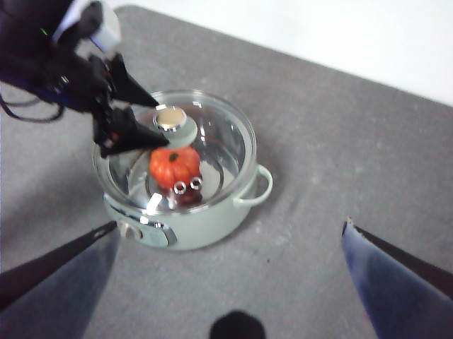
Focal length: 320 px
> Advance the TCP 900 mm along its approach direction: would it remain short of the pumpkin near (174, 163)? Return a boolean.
false
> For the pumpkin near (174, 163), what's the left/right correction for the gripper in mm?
88 mm left
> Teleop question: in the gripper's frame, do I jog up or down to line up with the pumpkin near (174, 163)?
down
